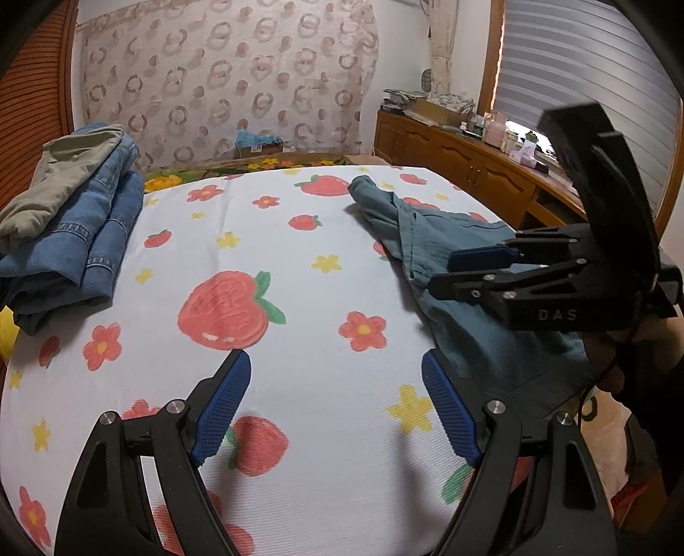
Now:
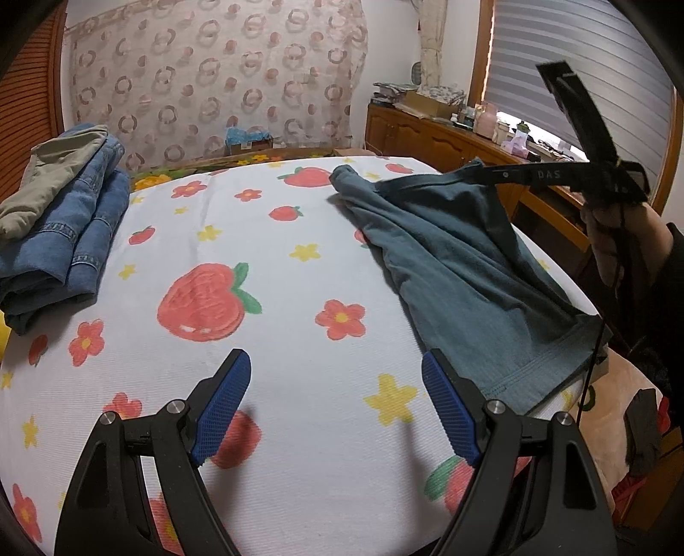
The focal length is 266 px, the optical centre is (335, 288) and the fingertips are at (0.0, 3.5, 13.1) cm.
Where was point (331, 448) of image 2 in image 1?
[356, 456]
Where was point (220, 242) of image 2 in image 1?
[239, 249]
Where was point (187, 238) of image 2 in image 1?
[205, 243]
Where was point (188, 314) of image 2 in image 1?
[211, 322]
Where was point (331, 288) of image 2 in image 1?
[353, 299]
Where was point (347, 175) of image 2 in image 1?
[366, 186]
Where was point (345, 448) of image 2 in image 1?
[369, 456]
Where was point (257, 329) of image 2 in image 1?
[280, 339]
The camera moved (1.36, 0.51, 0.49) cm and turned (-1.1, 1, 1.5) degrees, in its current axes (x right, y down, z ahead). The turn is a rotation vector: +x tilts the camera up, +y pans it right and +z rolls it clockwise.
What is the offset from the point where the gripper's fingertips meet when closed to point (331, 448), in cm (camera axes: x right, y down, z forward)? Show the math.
Match in image 1: (356, 456)
Lens distortion: too large to triangulate
Depth ≈ 11.9 cm
Right of the camera ≈ -0.2 cm
Down from the camera ≈ 8.3 cm
From the fingertips = (right, down, depth) - fingertips = (-0.2, 8.3, 11.9) - (0.0, 3.5, 13.1) = (-0.2, 4.8, -1.2) cm
Between the fingers? no
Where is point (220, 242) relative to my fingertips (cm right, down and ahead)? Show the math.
Match in image 1: (239, 249)
Lens distortion: too large to triangulate
Depth ≈ 23.3 cm
Right of the camera ≈ -10.9 cm
Down from the camera ≈ -4.4 cm
From the fingertips = (right, down, depth) - fingertips = (-10.9, -4.4, 23.3) - (0.0, 3.5, 13.1) = (-10.9, -7.9, 10.2) cm
Between the fingers? no
